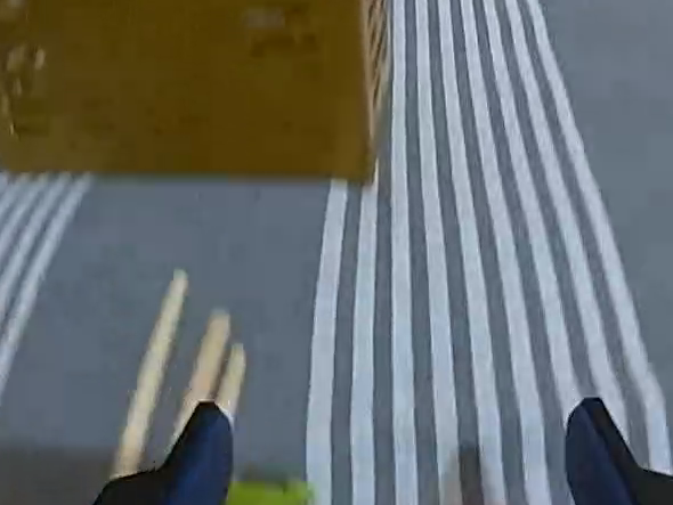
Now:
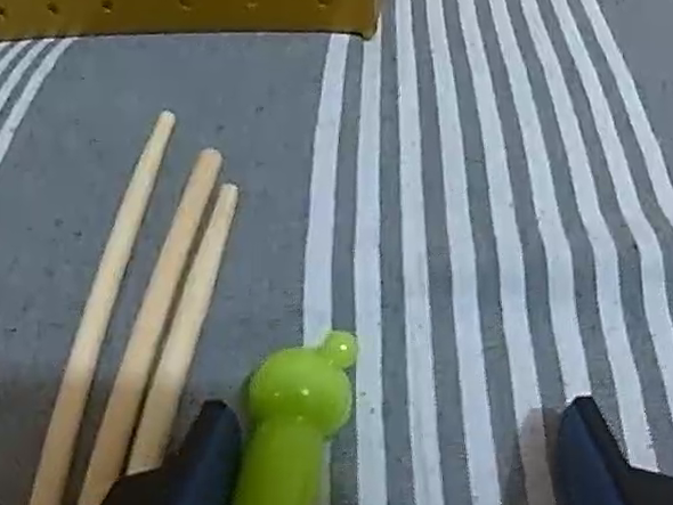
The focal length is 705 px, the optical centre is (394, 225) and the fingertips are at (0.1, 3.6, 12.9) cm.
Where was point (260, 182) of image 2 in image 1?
[266, 344]
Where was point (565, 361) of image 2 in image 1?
out of view
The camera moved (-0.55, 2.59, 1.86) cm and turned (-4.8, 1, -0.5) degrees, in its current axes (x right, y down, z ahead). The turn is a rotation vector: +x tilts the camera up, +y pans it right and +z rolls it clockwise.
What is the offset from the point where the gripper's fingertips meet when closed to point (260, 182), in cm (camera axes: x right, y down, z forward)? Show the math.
In image 1: (266, 344)
Lens distortion: small
With the camera's turn undone = (266, 344) rotated by (4.8, -1, 0.5) degrees = (254, 283)
Shift in y = 283 − 182 = 101 px
Pixels from centre = 283 − 225 = 58 px
Depth = (focal length × move down − pixels from centre × move ahead) / shift = (705 × 2.59 − 58 × 1.86) / 101 = (1825.95 − 107.88) / 101 = 1718.07 / 101 = 17.0 cm
Right of the camera = (x − centre x) × depth / focal length = (260 − 394) × 17.0 / 705 = -3.2 cm
Down from the camera = (y − centre y) × depth / focal length = (182 − 225) × 17.0 / 705 = -1.0 cm
From the fingertips = (right, down, depth) − fingertips = (-3.2, -1.0, 17.0) − (0.1, 3.6, 12.9) = (-3.3, -4.6, 4.1) cm
Between the fingers? no
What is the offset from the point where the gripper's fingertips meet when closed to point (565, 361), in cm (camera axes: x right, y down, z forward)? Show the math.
In image 1: out of view, so can't triangulate
Depth by eye ≈ 13.5 cm
Right of the camera ≈ 3.4 cm
Down from the camera ≈ 2.7 cm
From the fingertips = (right, down, depth) − fingertips = (3.4, 2.7, 13.5) − (0.1, 3.6, 12.9) = (3.3, -0.9, 0.6) cm
Between the fingers? maybe
